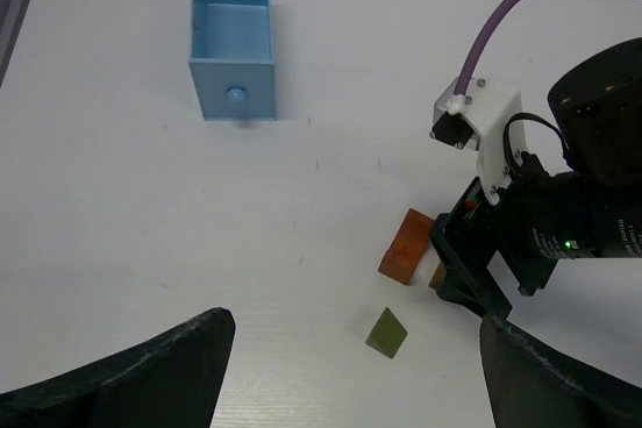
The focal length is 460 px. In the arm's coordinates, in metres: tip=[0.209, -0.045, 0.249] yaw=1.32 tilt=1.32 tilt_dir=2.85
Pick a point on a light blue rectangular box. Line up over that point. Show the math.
Light blue rectangular box: pixel (230, 63)
Going straight down, the gripper lands at: (314, 416)
Error right in the image ≈ -0.095 m
Error up in the image ≈ 0.281 m
Image right, in the arm's axes = (cos(yaw), sin(yaw)) = (cos(1.32), sin(1.32)) = (0.248, 0.969)
Image up, in the arm's axes = (-sin(yaw), cos(yaw)) = (-0.969, 0.248)
Move = error right × image right + error up × image up = -0.095 × (0.248, 0.969) + 0.281 × (-0.969, 0.248) = (-0.296, -0.022) m
Target = tip + move = (0.209, -0.045) + (-0.296, -0.022) = (-0.087, -0.067) m
Distance to move = √((-0.296)² + (-0.022)²) = 0.297 m
Lined up before the move (within 0.02 m)? 0.297 ≥ 0.02, so no
